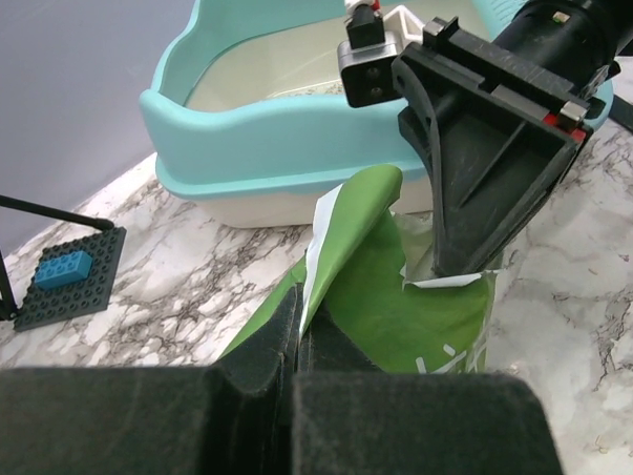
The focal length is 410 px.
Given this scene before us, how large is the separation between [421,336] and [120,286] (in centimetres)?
45.6

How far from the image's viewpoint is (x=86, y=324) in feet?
1.617

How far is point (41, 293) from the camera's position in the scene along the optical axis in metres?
0.533

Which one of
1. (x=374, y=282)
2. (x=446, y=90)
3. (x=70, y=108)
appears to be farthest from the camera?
(x=70, y=108)

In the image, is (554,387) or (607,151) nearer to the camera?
(554,387)

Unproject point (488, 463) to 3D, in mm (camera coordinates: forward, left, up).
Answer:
(29, -12, -16)

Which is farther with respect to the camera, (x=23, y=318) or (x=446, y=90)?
(x=23, y=318)

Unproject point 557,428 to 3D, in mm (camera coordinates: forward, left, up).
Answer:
(293, -178, -140)

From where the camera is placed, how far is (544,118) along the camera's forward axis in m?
0.187

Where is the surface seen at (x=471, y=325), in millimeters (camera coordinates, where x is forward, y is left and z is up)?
(170, -65, -37)

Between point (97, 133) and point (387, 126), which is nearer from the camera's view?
point (387, 126)

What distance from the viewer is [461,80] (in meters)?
0.201

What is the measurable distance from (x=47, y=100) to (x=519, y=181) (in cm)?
61.5

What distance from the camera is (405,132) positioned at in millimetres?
261

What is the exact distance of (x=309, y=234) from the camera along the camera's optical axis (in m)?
0.473

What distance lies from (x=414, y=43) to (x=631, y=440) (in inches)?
11.89

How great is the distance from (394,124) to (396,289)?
224 mm

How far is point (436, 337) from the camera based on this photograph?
16.2cm

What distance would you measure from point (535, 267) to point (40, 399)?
1.336ft

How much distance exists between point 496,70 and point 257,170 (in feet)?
0.818

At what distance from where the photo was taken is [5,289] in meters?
0.498

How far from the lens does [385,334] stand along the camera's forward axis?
0.153 metres

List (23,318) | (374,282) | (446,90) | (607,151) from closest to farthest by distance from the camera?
1. (374,282)
2. (446,90)
3. (607,151)
4. (23,318)
